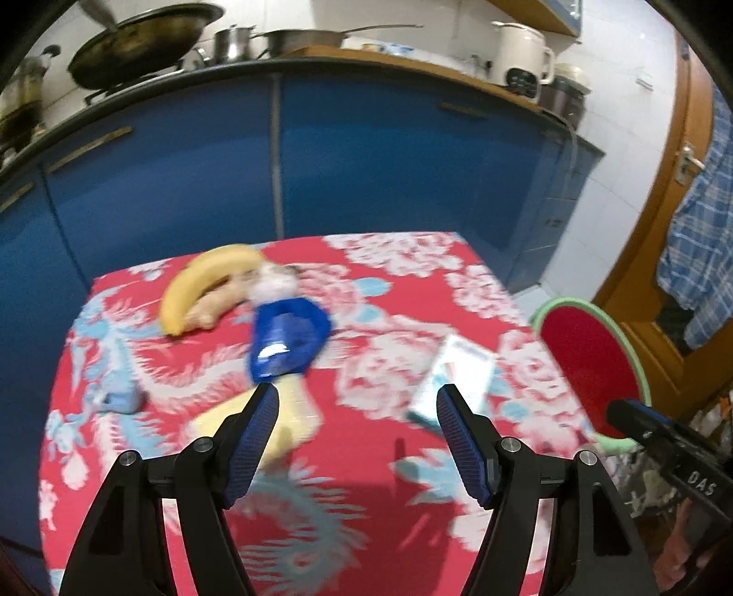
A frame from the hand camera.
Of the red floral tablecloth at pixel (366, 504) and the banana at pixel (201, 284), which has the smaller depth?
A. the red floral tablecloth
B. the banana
A
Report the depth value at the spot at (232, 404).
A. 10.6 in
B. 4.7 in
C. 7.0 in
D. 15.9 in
C
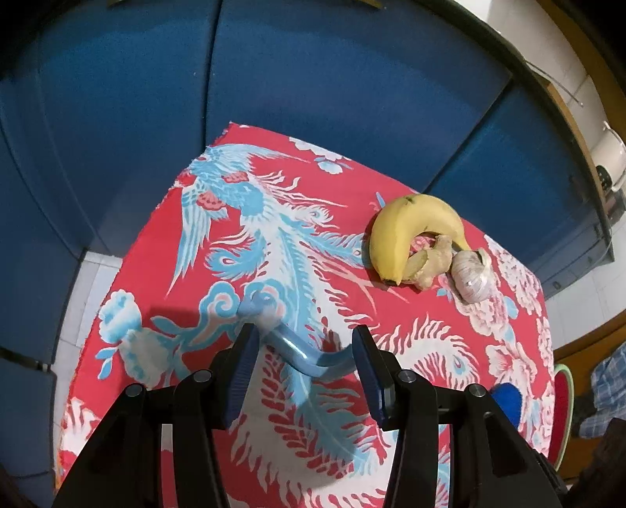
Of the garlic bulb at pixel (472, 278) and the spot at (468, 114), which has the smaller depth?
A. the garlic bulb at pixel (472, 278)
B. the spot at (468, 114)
A
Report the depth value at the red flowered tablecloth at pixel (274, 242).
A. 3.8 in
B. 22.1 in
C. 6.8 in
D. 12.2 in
C
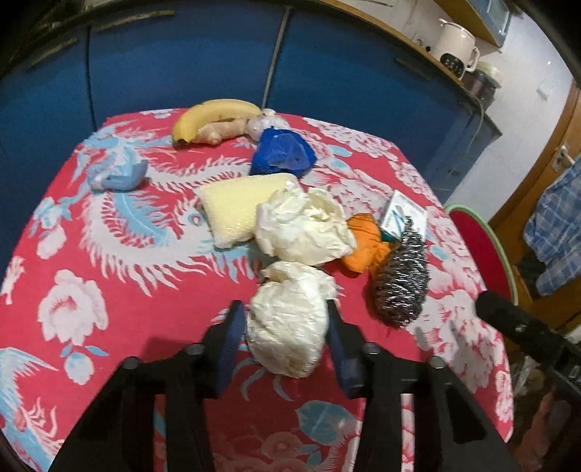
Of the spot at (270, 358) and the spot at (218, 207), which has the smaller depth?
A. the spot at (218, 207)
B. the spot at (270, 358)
B
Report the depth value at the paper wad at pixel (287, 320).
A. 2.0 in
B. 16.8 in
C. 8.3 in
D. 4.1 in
D
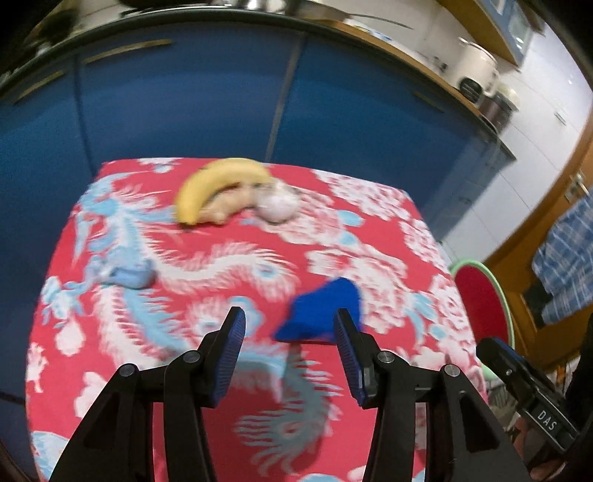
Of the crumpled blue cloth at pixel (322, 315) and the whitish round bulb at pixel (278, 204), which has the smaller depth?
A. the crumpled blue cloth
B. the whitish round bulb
A
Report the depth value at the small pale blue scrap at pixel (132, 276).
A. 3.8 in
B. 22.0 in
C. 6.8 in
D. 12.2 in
C
